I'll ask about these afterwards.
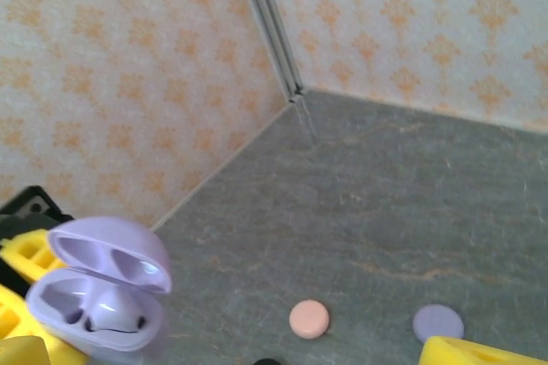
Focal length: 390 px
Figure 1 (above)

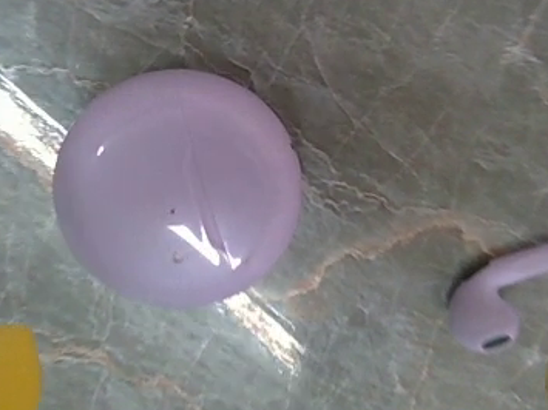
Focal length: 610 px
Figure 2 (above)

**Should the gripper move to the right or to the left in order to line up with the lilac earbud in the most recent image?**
right

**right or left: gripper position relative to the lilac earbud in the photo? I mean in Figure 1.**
right

